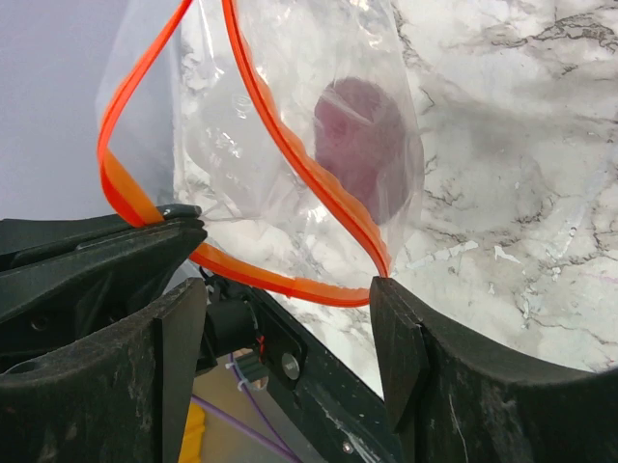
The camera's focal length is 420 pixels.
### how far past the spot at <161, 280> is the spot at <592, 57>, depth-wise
Approx. 4.1 cm

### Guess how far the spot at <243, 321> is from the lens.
Approx. 48.1 cm

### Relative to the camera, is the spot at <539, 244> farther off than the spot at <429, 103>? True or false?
False

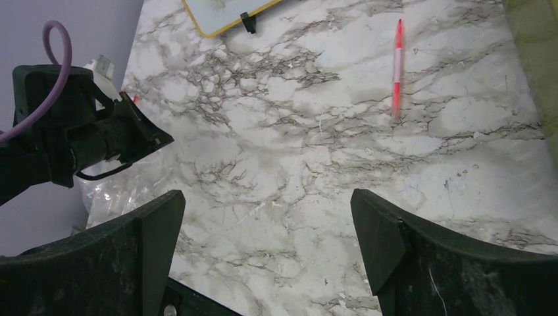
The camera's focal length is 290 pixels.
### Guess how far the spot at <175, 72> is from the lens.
Approx. 59.6 cm

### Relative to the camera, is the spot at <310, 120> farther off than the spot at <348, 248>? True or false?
True

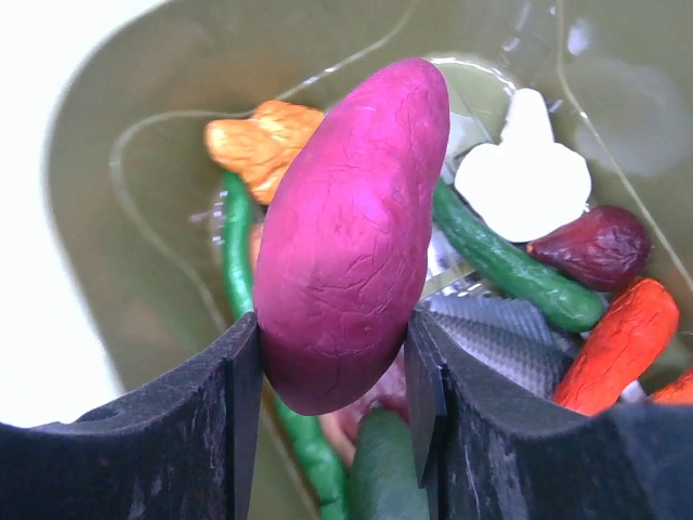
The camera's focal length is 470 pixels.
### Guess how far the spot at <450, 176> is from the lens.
Approx. 32.2 cm

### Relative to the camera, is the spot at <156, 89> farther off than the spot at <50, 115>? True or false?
True

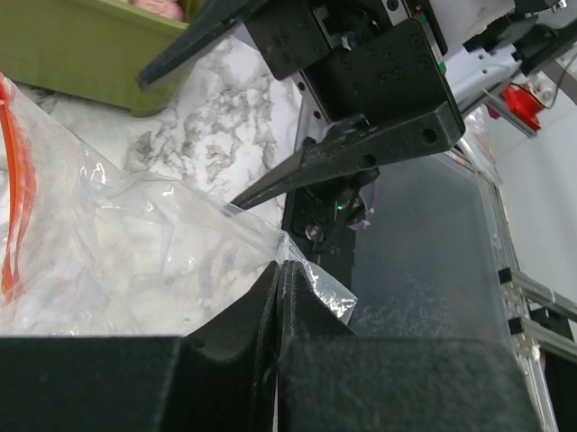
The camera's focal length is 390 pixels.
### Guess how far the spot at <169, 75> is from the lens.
Approx. 18.9 cm

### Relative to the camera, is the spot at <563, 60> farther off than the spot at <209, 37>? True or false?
True

